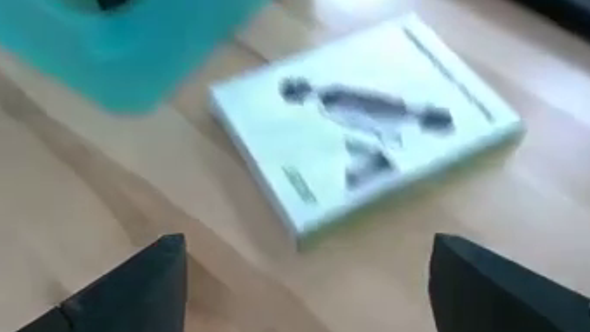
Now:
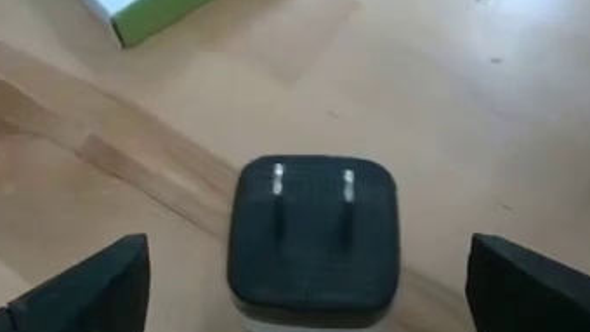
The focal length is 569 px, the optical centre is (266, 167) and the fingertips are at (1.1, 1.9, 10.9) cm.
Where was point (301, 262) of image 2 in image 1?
out of view
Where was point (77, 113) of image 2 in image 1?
[259, 305]
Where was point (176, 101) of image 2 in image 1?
[339, 311]
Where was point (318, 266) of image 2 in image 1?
out of view
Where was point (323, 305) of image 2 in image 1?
out of view
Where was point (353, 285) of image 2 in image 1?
out of view
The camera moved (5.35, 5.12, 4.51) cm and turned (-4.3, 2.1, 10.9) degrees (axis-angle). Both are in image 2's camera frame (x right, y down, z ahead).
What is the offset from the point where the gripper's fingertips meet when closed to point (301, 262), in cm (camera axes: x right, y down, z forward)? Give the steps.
Match in image 1: out of view, so can't triangulate
Depth ≈ 10.1 cm
Right of the camera = (x - centre x) * depth / focal length = (301 - 266) * 10.1 / 569 = 0.6 cm
Down from the camera = (y - centre y) * depth / focal length = (262 - 167) * 10.1 / 569 = 1.7 cm
From the fingertips = (right, down, depth) - fingertips = (0.6, 1.7, 10.1) - (1.1, 1.9, 10.9) = (-0.5, -0.2, -0.8) cm
Between the fingers? yes
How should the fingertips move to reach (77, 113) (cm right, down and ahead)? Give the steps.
Match in image 1: (259, 305)
Lens distortion: small
Without the rotation = (259, 305) rotated by (4.3, -2.1, -10.9) degrees = (260, 262)
Parallax in x = 260 - 77 = 183 px
Pixels from centre = 260 - 266 = -6 px
Depth = (focal length * move right - pixels from centre * move ahead) / parallax = (569 * 5.35 - (-6) * 4.51) / 183 = (3044.15 - (-27.06)) / 183 = 3071.21 / 183 = 16.8 cm
Right of the camera = (x - centre x) * depth / focal length = (77 - 266) * 16.8 / 569 = -5.6 cm
Down from the camera = (y - centre y) * depth / focal length = (113 - 167) * 16.8 / 569 = -1.6 cm
From the fingertips = (right, down, depth) - fingertips = (-5.6, -1.6, 16.8) - (1.1, 1.9, 10.9) = (-6.7, -3.5, 5.9) cm
Between the fingers? no
